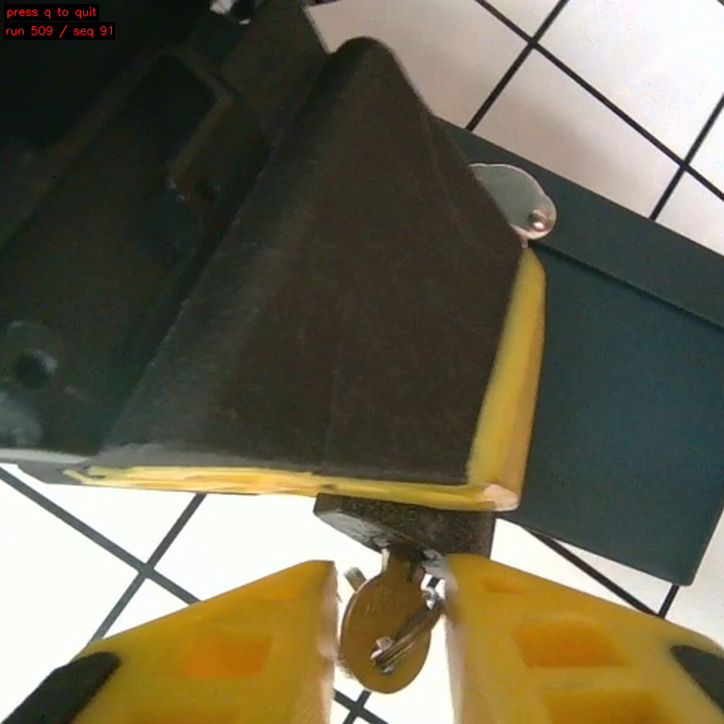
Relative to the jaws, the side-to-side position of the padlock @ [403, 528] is 0.002 meters right.
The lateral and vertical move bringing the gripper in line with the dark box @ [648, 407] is 0.060 meters right and 0.004 meters up.
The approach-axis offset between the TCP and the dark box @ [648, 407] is 0.049 meters.
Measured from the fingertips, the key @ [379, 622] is 0.006 meters away.
